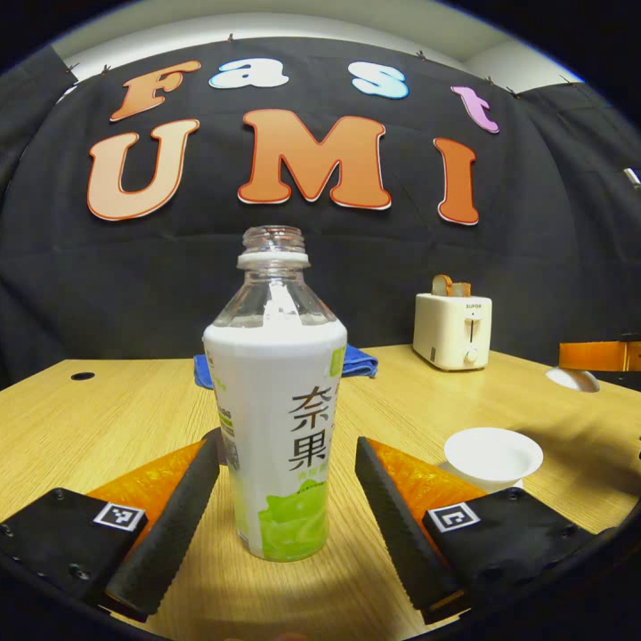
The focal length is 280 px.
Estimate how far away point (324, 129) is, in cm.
55.6
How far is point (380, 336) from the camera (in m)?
0.698
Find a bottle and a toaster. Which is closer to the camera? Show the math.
Bottle: pixel (275, 335), depth ≈ 9.9 cm
Toaster: pixel (458, 350), depth ≈ 50.8 cm
Comparison: 9.9 < 50.8
Answer: bottle
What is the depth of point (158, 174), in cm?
53.9
